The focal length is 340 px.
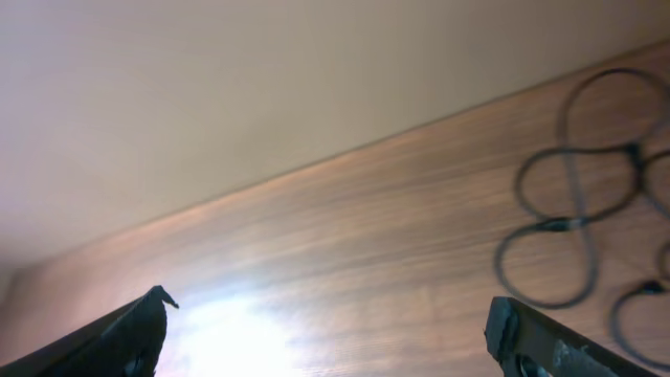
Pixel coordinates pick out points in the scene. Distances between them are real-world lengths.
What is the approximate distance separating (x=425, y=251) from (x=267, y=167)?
35.3 centimetres

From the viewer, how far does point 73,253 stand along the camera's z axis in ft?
2.879

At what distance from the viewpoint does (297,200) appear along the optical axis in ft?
2.183

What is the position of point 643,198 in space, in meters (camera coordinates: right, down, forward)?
(0.409, 0.014, 0.441)

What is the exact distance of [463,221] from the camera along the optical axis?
0.520 m

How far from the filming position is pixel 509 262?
0.468 meters

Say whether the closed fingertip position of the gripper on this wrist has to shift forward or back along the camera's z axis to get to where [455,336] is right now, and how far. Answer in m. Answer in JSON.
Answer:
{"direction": "forward", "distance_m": 0.356}

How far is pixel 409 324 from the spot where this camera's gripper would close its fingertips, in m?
0.433

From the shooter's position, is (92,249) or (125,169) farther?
(92,249)

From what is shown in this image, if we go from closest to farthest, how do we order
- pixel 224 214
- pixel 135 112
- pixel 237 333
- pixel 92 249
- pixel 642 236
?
pixel 642 236
pixel 135 112
pixel 237 333
pixel 224 214
pixel 92 249

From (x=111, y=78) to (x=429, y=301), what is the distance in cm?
55.8

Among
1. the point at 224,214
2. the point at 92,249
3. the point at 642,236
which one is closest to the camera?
the point at 642,236

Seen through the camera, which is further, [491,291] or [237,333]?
[237,333]

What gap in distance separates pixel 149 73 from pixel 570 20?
610 millimetres

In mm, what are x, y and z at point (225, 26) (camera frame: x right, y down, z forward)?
(-138, -210, 440)

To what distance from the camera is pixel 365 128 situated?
0.631m

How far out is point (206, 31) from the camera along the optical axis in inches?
17.44

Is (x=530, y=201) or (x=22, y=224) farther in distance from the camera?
(x=22, y=224)

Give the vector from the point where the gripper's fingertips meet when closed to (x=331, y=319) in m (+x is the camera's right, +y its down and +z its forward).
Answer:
(0.000, 0.171, 0.435)

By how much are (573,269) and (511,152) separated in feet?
0.643

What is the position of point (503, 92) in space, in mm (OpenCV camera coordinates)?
(300, -166, 590)

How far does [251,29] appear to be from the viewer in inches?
17.65

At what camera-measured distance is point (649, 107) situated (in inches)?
19.28

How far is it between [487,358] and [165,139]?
60.1 cm

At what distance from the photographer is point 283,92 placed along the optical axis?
541 mm

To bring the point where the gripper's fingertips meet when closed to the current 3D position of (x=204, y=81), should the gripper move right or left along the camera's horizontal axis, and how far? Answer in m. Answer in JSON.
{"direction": "left", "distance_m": 0.189}

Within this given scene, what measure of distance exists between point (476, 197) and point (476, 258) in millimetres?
98
